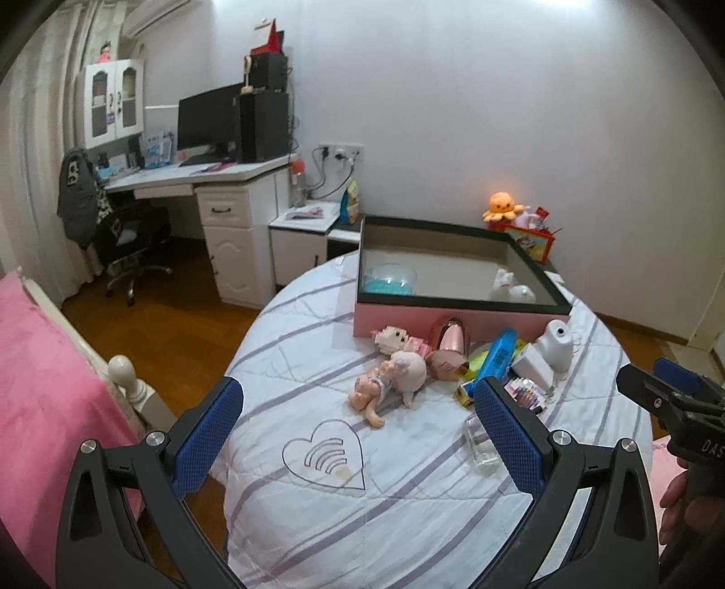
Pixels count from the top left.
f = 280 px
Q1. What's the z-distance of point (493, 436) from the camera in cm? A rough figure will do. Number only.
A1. 8

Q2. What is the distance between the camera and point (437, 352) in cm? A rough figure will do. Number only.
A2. 26

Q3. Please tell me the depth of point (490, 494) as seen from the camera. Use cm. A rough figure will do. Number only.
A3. 16

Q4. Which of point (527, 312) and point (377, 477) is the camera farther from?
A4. point (527, 312)

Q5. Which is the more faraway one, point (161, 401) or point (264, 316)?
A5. point (161, 401)

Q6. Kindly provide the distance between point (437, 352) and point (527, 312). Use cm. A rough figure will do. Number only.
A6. 14

